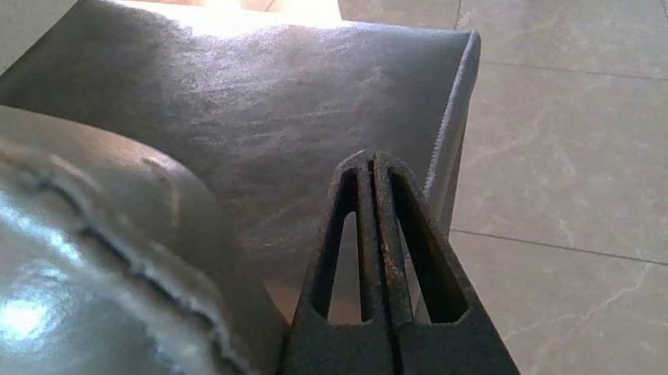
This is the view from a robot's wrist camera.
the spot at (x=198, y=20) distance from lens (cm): 43.8
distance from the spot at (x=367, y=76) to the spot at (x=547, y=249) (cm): 72.6
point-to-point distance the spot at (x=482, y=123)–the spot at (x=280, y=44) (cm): 90.1
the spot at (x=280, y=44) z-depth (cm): 40.8
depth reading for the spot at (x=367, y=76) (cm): 37.1
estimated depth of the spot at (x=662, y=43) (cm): 141.7
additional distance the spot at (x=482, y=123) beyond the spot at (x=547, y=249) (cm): 25.8
